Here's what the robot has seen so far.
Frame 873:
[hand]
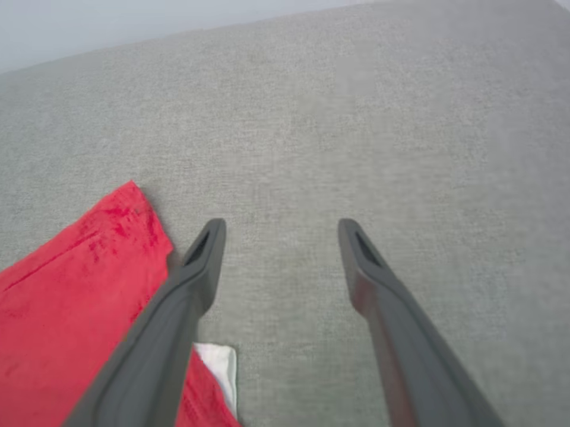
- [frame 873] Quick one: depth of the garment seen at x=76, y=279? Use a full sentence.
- The photo places the garment seen at x=76, y=279 at a depth of 7.8 inches.
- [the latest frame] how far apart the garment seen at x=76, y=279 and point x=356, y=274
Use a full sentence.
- The distance separating the garment seen at x=76, y=279 and point x=356, y=274 is roughly 8.0 inches.
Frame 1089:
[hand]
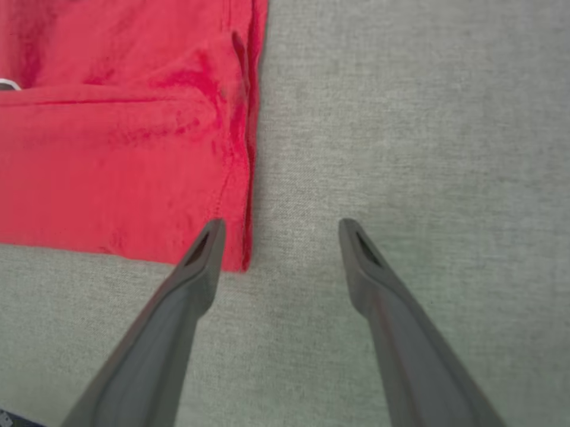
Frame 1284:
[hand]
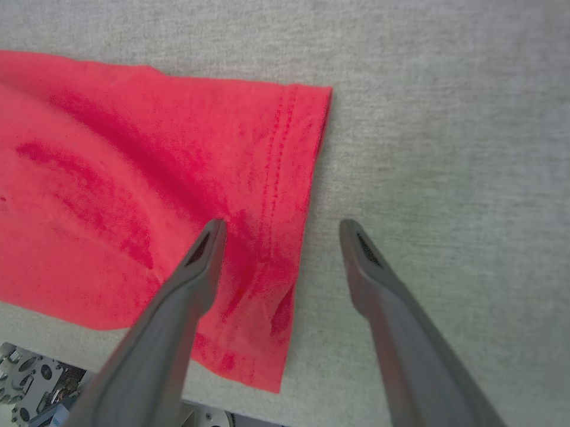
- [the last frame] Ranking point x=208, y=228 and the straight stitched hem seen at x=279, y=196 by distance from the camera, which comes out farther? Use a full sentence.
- Of the two, point x=208, y=228 and the straight stitched hem seen at x=279, y=196, the farther is the straight stitched hem seen at x=279, y=196.
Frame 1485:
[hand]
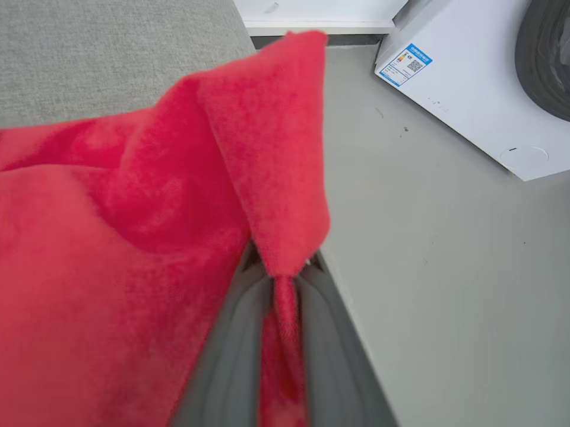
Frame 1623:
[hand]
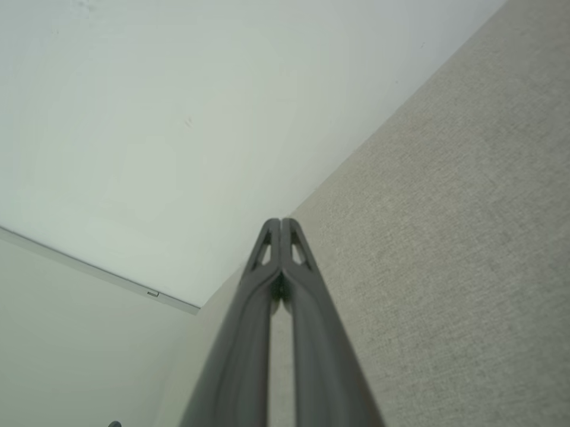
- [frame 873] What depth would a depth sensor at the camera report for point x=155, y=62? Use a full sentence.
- The estimated depth of point x=155, y=62 from the camera is 12.8 inches.
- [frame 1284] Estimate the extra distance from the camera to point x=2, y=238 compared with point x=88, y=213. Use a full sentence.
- The extra depth of point x=2, y=238 over point x=88, y=213 is 0.9 inches.
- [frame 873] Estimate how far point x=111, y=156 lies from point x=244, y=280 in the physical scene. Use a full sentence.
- The distance of point x=244, y=280 from point x=111, y=156 is about 6.7 inches.
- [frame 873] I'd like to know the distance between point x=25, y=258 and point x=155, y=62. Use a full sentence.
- Point x=25, y=258 and point x=155, y=62 are 9.6 inches apart.
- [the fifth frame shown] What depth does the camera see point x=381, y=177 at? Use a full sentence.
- Relative to the camera, point x=381, y=177 sits at a depth of 13.3 inches.
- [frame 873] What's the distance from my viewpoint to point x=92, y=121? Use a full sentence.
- Looking through the camera, point x=92, y=121 is about 11.1 inches away.
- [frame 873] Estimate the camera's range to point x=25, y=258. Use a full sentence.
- Looking through the camera, point x=25, y=258 is about 8.3 inches away.
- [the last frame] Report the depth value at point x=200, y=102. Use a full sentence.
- Seen from the camera, point x=200, y=102 lies at a depth of 23.5 inches.
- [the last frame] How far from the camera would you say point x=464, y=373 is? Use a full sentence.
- Point x=464, y=373 is at a depth of 6.7 inches.
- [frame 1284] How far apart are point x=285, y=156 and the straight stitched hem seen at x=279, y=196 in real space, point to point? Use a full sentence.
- In the real scene, point x=285, y=156 and the straight stitched hem seen at x=279, y=196 are separated by 0.7 inches, point to point.
